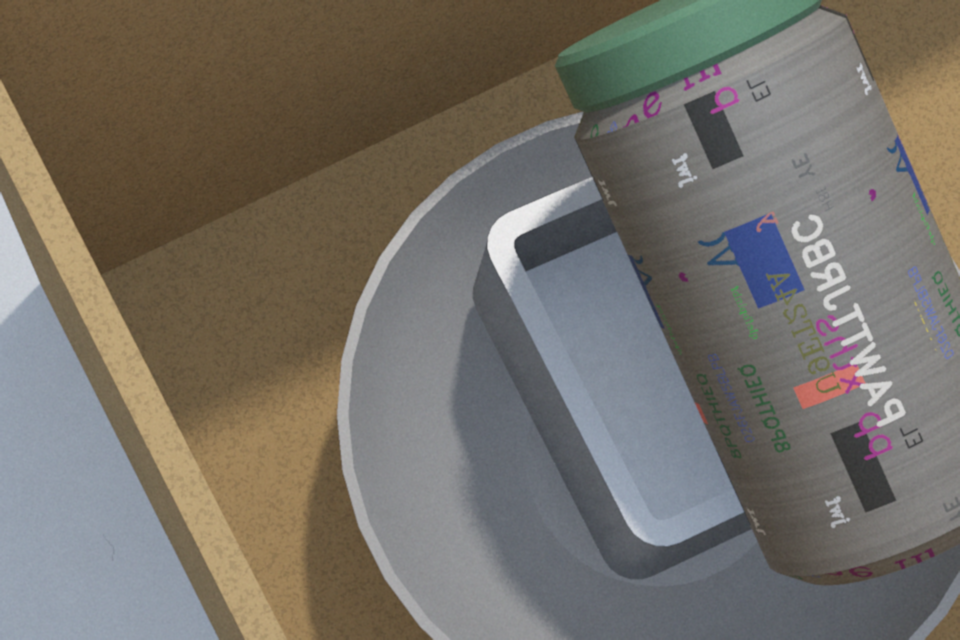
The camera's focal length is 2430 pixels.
[request] I need to know which is nearer the camera, the spot at pixel (12,255) or the jar at (785,271).
[reply] The jar at (785,271)
[request] The spot at pixel (361,388) or the spot at pixel (830,178): which one is farther away from the camera?
[reply] The spot at pixel (361,388)
[request] Give the depth of the spot at pixel (22,108) relative to the camera.
[reply] 61.1 cm
[request] Compute the depth of the spot at pixel (431,409) in camera coordinates.
[reply] 70.0 cm
[request] What distance separates the jar at (785,271) from the spot at pixel (431,409)?
[reply] 16.2 cm
[request] Is the spot at pixel (359,606) in excess of 40 cm from the lens? (yes/no)
[reply] Yes
